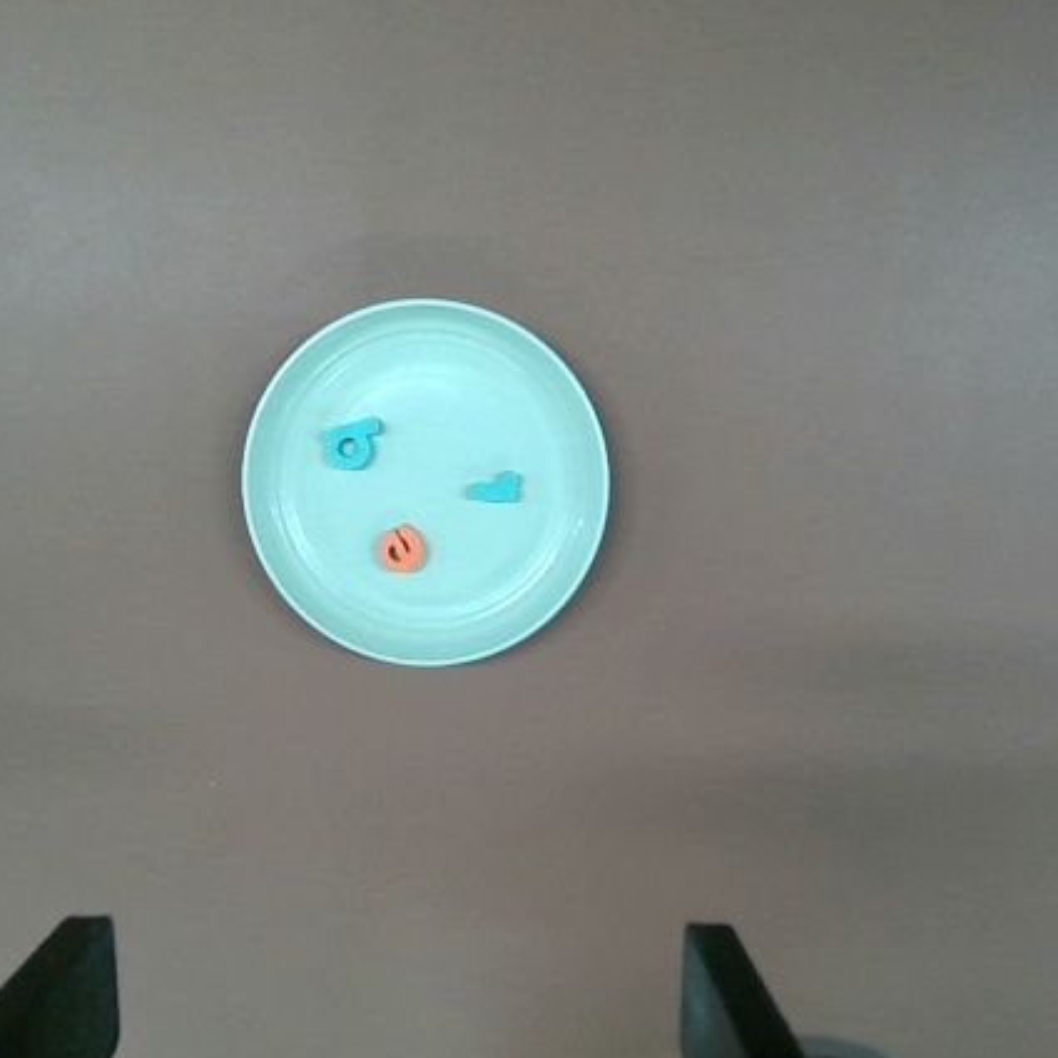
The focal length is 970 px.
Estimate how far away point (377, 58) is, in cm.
50.4
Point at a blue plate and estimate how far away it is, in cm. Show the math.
Position in the image: (479, 404)
Endpoints: (242, 481), (608, 481)
Apparent span = 608 - 242 = 366 px
Actual span ~ 19.9 cm
Depth = focal length * actual span / apparent span = 970 * 19.9 / 366 = 52.7 cm
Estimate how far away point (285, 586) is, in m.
0.538
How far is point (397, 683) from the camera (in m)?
0.570
